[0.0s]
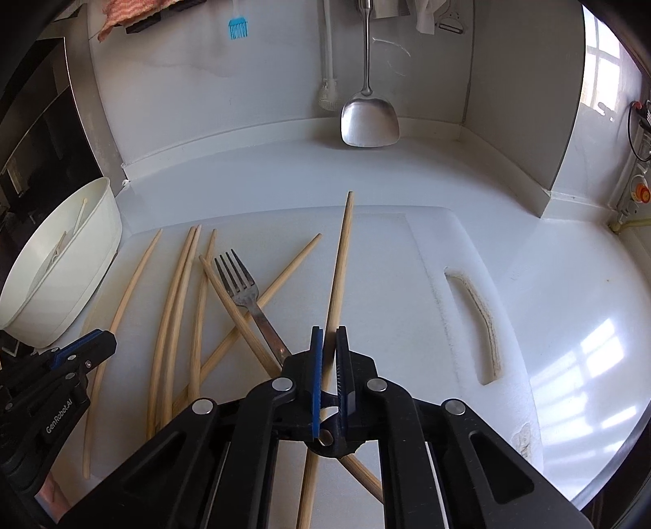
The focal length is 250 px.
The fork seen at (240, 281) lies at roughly 0.190 m from the camera.
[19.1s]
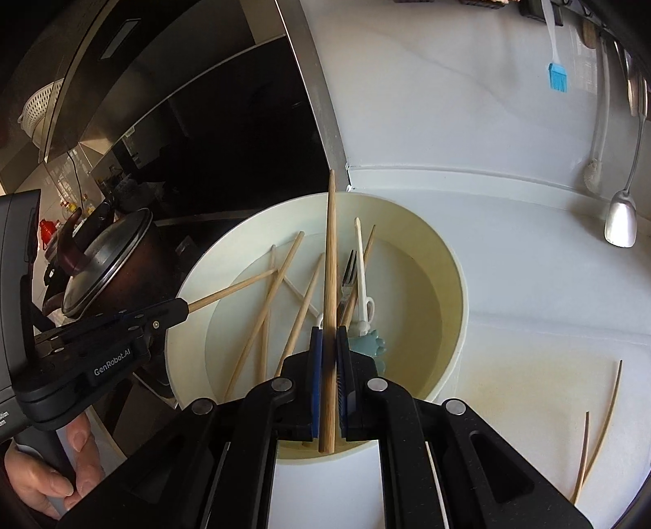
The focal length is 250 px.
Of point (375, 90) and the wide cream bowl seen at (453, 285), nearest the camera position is the wide cream bowl seen at (453, 285).
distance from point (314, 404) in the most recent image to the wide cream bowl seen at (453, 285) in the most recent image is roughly 0.168 m
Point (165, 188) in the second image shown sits 0.538 m from the camera.
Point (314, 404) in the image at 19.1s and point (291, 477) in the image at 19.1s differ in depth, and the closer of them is point (314, 404) in the image at 19.1s.
